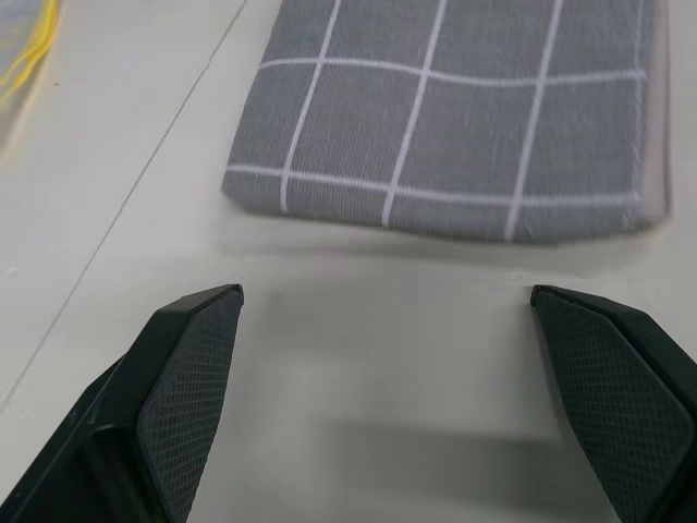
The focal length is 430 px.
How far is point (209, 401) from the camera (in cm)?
8.2
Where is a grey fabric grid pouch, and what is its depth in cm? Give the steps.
Position in the image: (499, 120)
Endpoints: (241, 120), (665, 120)
Apparent size = 665 - 241 = 424 px
True size ~ 11.5 cm
Depth = focal length * true size / apparent size = 430 * 11.5 / 424 = 11.7 cm
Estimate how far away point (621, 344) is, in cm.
6.9
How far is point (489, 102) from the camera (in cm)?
11.2
